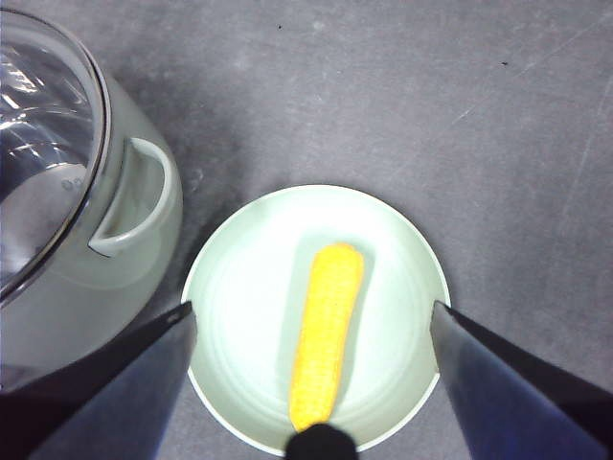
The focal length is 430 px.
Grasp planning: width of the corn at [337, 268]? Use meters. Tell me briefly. A grasp on the corn at [337, 268] requires a jaw opening of about 0.031 meters.
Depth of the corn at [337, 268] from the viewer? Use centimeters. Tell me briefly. From the lens, the corn at [337, 268] is about 31.5 centimeters away.
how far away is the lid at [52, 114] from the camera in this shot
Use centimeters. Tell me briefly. Seen from the camera, the lid at [52, 114] lies at a depth of 35.9 centimeters.
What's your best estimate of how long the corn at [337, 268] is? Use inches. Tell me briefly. Based on the photo, the length of the corn at [337, 268] is estimated at 5.0 inches.
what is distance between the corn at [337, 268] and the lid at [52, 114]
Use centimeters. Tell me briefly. The lid at [52, 114] lies at a distance from the corn at [337, 268] of about 26.8 centimeters.
